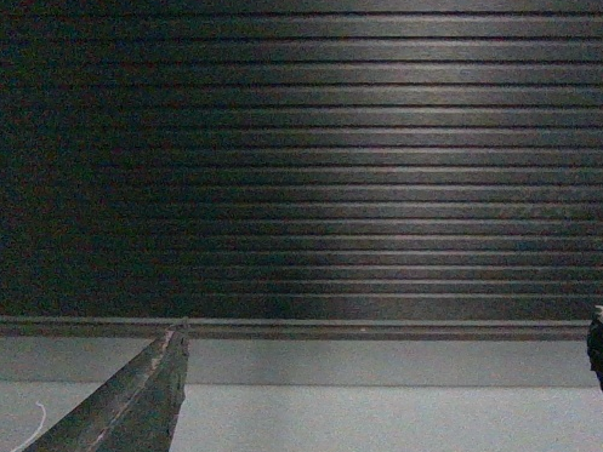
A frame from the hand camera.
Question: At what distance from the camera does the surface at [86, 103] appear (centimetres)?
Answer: I'd say 52.6 cm.

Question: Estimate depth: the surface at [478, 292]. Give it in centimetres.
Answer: Around 60.0 cm.

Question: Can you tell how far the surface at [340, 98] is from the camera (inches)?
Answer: That's 19.7 in.

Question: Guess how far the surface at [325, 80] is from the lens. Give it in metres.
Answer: About 0.494 m.

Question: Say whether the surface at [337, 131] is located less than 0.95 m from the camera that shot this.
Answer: yes

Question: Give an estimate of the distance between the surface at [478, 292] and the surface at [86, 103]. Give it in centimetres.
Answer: I get 50.2 cm.

